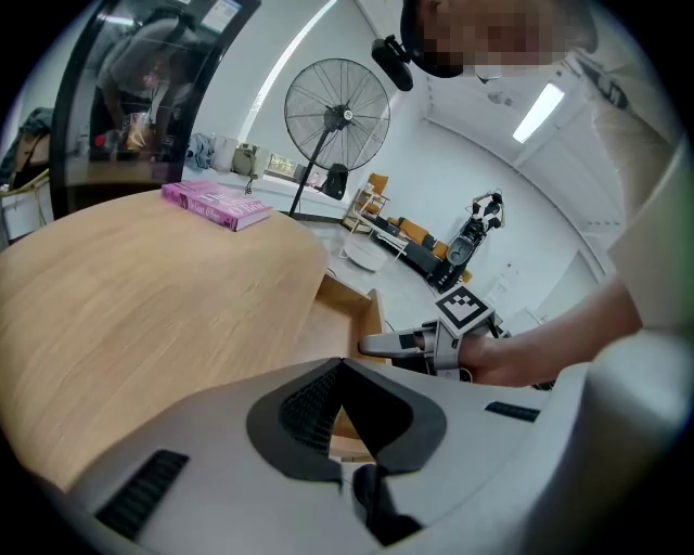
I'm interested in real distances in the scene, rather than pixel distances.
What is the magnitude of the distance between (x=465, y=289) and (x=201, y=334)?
0.314 metres

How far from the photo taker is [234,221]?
0.901 feet

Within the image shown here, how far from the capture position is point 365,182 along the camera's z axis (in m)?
2.485

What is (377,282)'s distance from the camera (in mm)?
1548

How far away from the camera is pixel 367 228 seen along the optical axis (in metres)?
2.948

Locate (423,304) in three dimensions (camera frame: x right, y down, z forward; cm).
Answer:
(86.8, 30.4, 166.3)

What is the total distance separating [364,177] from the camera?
2.372m

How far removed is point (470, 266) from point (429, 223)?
1109 millimetres

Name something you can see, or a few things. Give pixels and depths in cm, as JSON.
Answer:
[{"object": "purple book", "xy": [216, 203], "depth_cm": 27.7}]

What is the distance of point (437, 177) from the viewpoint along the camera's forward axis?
2.534 metres

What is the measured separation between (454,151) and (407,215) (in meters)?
1.592

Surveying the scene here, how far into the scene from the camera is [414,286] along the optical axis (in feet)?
6.568

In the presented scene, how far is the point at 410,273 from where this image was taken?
2.375 m

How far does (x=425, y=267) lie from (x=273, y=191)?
7.850 ft

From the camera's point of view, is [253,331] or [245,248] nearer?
[253,331]

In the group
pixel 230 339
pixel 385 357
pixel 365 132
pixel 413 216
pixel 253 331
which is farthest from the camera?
pixel 413 216

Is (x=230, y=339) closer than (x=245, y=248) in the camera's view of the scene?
Yes

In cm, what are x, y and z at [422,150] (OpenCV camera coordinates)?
(151.2, -243.6, 250.2)
